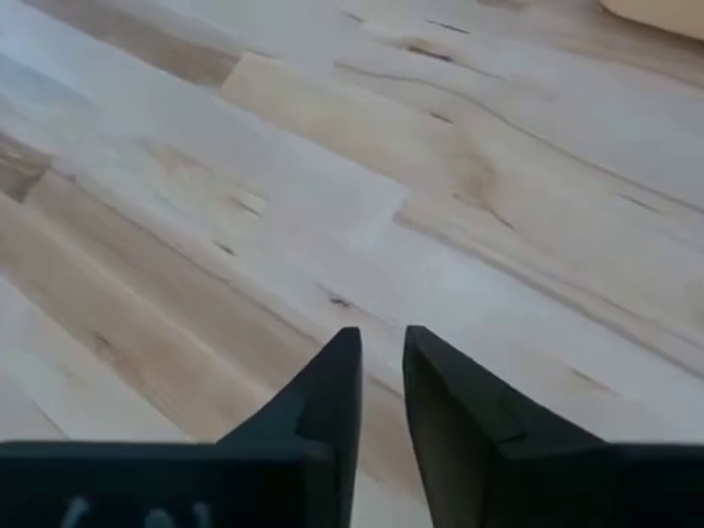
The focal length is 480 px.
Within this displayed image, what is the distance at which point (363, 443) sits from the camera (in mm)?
228

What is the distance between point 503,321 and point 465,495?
171 millimetres

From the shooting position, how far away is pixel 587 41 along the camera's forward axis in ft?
0.86

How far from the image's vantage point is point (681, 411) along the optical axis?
205 mm

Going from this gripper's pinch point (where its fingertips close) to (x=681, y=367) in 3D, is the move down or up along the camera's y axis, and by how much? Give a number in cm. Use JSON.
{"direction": "down", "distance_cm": 2.6}

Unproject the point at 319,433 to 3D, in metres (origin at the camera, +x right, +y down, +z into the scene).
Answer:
(-0.004, 0.022, 0.061)

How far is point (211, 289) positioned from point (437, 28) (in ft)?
0.67

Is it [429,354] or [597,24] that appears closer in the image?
[429,354]

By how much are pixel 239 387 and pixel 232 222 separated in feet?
0.31

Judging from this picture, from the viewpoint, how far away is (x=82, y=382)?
0.27 meters

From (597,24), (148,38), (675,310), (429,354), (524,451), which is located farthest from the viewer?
(148,38)

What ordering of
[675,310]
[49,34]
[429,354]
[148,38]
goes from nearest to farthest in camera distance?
[429,354], [675,310], [148,38], [49,34]

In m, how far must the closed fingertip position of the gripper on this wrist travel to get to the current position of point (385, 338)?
0.13

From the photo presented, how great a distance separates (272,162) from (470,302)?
142 mm

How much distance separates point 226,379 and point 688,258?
23.3 centimetres

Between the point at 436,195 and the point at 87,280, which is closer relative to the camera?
the point at 436,195

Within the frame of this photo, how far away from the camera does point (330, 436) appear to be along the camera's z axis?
0.06 meters

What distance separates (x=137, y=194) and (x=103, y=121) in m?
0.07

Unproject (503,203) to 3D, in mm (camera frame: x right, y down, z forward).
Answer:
(78, -31, 248)

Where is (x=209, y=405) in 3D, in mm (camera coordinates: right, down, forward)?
(-76, 75, 251)

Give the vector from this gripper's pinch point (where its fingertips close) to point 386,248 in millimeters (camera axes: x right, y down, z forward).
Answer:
(11, -27, 145)

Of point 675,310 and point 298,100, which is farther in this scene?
point 298,100

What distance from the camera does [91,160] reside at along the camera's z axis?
31.8 cm

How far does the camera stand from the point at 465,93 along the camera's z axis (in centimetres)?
27.1

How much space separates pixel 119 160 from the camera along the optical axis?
0.31 m

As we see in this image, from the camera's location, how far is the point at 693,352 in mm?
210

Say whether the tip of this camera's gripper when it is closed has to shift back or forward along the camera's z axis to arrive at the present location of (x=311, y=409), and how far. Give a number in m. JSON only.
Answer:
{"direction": "back", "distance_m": 0.043}
